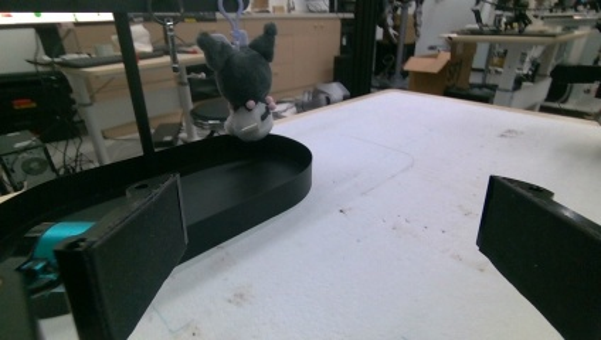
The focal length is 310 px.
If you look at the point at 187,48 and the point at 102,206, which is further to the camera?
the point at 187,48

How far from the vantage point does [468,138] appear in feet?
1.499

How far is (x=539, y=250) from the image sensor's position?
7.1cm

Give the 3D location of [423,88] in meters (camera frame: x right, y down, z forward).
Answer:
(0.922, -0.614, 2.313)

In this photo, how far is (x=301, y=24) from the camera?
315.4cm

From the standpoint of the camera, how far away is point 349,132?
1.590 ft

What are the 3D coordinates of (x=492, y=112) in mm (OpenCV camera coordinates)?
(360, -108, 573)

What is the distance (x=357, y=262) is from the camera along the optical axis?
0.756 feet

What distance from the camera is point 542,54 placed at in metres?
2.294

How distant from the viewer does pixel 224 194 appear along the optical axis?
320mm

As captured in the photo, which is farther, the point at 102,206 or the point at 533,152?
the point at 533,152

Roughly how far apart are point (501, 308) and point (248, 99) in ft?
0.945

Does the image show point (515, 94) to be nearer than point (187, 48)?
No

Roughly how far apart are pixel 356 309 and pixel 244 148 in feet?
0.856

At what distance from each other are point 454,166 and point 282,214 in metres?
0.226

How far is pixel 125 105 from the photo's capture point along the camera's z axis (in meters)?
1.717

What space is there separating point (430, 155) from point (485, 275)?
21.2 cm

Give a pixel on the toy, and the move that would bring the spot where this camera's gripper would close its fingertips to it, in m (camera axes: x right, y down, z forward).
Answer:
(245,78), offset (-0.068, -0.105, 0.216)
